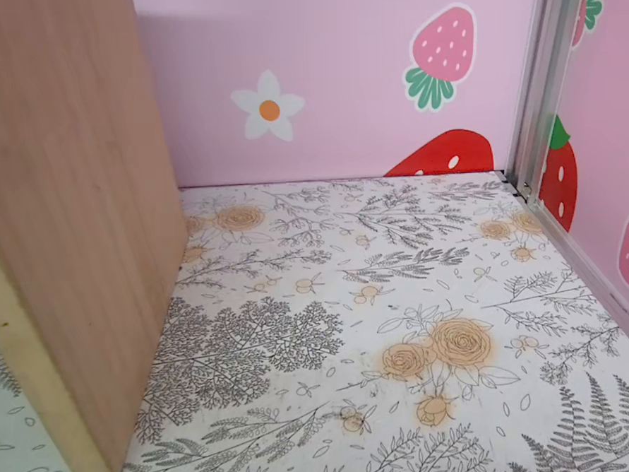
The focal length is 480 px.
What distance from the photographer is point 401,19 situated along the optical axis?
45.9cm

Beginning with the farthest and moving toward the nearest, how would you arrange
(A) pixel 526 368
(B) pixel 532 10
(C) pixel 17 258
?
(B) pixel 532 10 > (A) pixel 526 368 > (C) pixel 17 258

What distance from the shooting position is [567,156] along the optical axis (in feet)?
1.512

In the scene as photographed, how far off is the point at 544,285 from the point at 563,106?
224mm

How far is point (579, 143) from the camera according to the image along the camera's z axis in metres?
0.437

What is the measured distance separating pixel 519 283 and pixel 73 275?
0.279m

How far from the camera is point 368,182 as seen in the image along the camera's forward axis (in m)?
0.489

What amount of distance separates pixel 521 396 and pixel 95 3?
11.65 inches

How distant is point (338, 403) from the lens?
0.272m

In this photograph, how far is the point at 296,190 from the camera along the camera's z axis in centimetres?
47.8

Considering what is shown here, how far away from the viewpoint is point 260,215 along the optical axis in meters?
0.444

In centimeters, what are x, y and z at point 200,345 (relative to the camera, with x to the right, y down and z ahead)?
(-6.5, 6.4, 31.9)

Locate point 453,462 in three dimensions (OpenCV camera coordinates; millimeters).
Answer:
(72, 111, 233)

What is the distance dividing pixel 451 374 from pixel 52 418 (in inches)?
7.61

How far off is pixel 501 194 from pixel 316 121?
7.87 inches

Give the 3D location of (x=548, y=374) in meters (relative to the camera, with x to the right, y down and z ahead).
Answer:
(0.146, 0.082, 0.269)

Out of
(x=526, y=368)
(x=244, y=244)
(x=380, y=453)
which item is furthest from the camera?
(x=244, y=244)

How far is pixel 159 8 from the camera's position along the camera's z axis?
0.449 metres

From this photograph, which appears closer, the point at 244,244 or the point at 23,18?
the point at 23,18

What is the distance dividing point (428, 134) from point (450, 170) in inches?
2.03

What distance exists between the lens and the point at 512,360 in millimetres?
283

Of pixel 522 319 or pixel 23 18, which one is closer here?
pixel 23 18
